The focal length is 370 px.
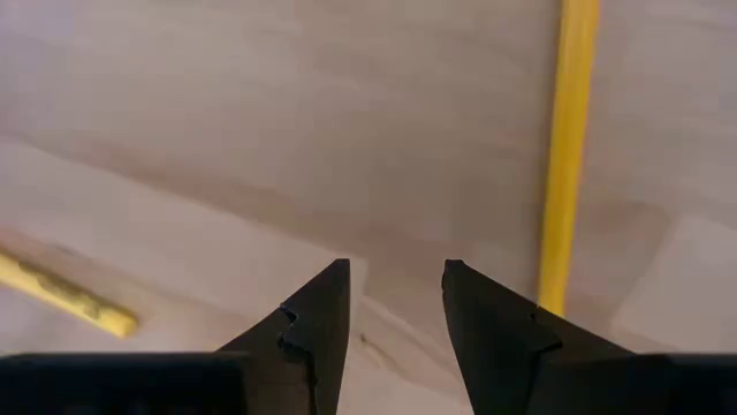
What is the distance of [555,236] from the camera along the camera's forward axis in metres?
0.109

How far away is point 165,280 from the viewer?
0.161 meters

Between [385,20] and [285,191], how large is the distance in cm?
6.3

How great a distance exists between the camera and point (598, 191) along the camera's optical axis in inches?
4.13

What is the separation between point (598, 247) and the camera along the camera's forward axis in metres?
0.110

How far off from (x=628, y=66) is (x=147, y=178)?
15.9cm

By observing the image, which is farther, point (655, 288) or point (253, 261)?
point (253, 261)

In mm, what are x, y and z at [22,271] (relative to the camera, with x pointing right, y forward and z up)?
(-161, 174, -29)

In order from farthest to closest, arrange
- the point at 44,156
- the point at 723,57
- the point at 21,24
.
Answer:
the point at 44,156
the point at 21,24
the point at 723,57

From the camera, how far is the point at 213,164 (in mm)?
133

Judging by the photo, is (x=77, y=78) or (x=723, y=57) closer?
(x=723, y=57)

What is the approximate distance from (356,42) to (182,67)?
60mm

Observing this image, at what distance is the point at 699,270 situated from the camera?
10.6 cm

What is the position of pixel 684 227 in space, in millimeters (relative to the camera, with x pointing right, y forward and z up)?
(89, 103, -5)

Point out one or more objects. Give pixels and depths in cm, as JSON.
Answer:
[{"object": "orange pencil", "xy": [567, 150], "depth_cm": 9.9}]

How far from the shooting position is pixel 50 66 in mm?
135

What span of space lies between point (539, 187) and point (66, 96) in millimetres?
169

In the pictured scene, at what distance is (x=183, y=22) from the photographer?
0.117 meters
